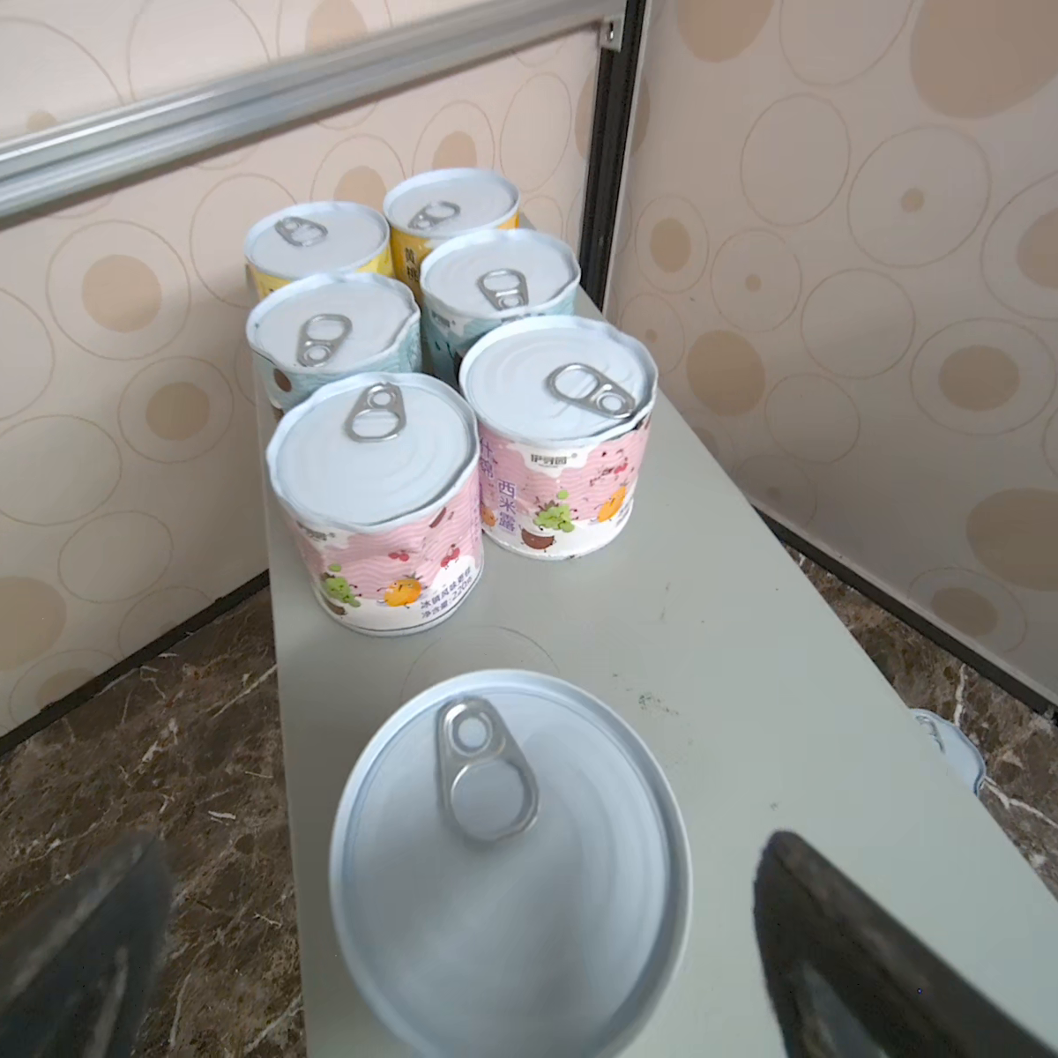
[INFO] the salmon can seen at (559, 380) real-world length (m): 0.095
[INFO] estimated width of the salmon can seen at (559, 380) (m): 0.061
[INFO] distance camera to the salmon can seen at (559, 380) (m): 0.226
